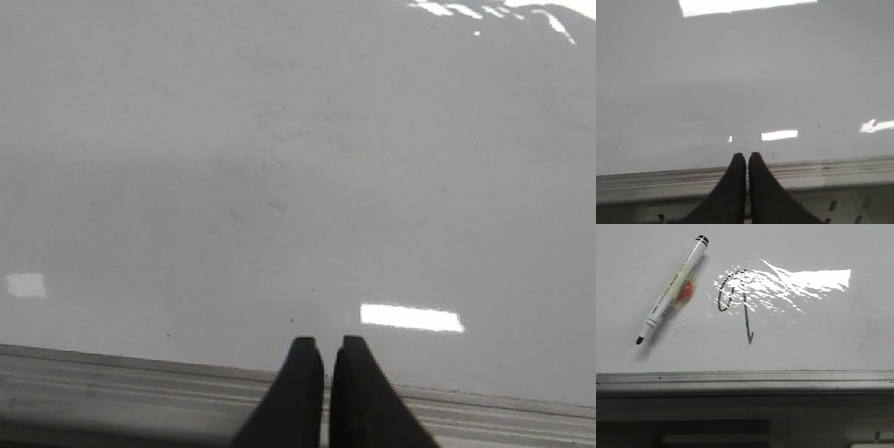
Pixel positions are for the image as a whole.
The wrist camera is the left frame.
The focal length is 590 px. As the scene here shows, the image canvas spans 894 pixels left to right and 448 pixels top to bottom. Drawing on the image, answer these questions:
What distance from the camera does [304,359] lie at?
103 mm

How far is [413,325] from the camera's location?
16.9 centimetres

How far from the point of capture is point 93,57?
0.574 feet

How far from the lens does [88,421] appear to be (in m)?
0.16

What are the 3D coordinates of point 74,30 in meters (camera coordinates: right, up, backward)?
(-0.065, 0.056, -0.175)

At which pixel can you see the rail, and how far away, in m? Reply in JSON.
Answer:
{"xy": [91, 387], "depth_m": 0.163}

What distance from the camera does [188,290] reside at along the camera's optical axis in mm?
171

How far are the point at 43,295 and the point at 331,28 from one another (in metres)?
0.11

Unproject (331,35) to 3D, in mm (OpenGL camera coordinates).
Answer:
(10, 55, -172)

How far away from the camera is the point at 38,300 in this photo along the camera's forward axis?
0.17 metres

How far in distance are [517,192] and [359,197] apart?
0.05m

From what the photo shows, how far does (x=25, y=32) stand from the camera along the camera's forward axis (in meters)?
0.18

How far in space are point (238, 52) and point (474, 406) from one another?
0.12 m

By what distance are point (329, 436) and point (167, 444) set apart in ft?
0.21

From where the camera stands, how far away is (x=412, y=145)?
17.0cm
